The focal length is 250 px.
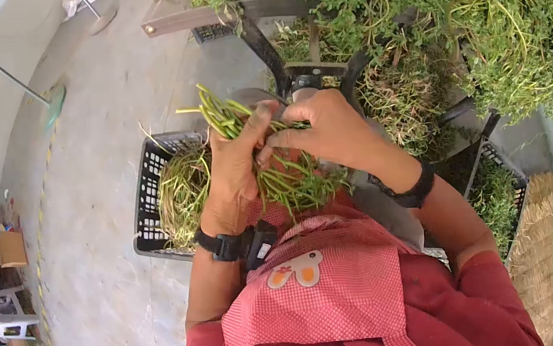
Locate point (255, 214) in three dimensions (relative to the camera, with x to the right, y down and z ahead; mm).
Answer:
(-29, 56, 326)

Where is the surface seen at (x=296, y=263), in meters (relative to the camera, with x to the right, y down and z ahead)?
(0.023, 0.108, 0.277)

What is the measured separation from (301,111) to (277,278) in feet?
0.594

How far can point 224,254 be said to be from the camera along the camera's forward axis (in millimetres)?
286

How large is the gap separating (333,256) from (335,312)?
3.13 inches

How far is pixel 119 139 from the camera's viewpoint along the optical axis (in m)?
1.263

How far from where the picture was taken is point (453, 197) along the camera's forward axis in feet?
0.770

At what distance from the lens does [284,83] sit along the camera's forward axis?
0.724 m

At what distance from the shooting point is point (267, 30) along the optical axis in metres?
1.313

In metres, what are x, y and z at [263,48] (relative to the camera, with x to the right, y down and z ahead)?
(-0.034, -0.318, 0.575)

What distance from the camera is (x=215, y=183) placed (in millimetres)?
277

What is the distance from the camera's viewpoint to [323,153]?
243 millimetres

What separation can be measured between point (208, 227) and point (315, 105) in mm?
187

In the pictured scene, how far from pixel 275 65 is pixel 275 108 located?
444 mm

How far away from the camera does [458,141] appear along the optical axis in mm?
1037

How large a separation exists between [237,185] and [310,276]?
12.7 centimetres

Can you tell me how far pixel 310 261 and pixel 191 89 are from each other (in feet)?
4.152

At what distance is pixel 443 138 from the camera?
1036mm
